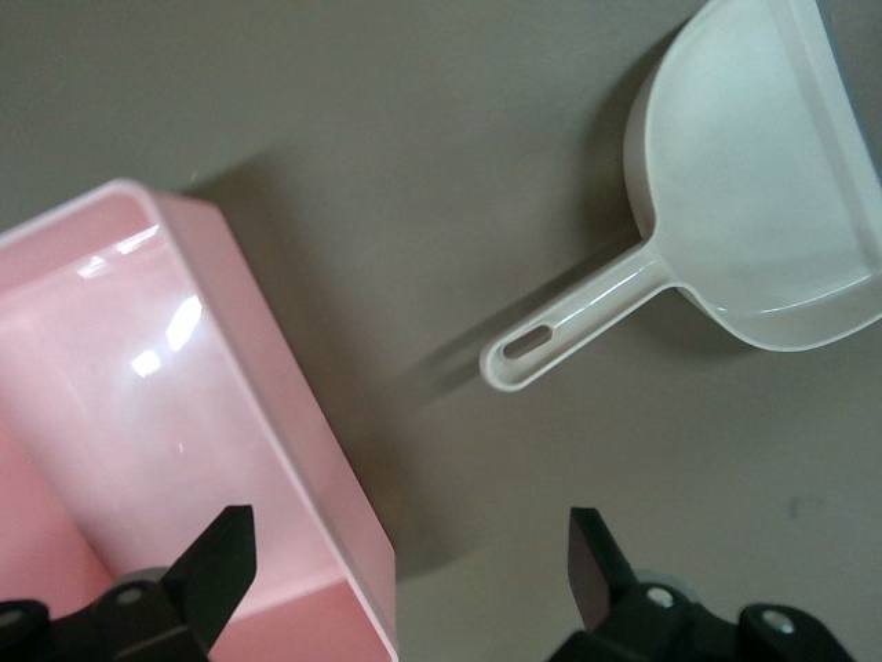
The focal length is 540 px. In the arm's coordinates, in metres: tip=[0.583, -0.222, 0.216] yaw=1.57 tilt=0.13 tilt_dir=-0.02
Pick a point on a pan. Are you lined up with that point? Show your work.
Pan: pixel (754, 193)
Spot straight below the gripper: (431, 358)
Offset right in the picture ~ 0.218 m
Offset up in the picture ~ 0.110 m
Picture right, in the arm's axes = (cos(yaw), sin(yaw)) = (cos(1.57), sin(1.57)) = (0.001, 1.000)
Picture up, in the arm's axes = (-sin(yaw), cos(yaw)) = (-1.000, 0.001)
Move = offset right * picture right + offset up * picture up = 0.218 * (0.001, 1.000) + 0.110 * (-1.000, 0.001) = (-0.110, 0.218) m
New position = tip + move = (0.583, -0.222) + (-0.110, 0.218) = (0.473, -0.004) m
Length of the move = sqrt((-0.110)**2 + 0.218**2) = 0.244 m
Lined up (within 0.02 m)? 0.244 >= 0.02, so no
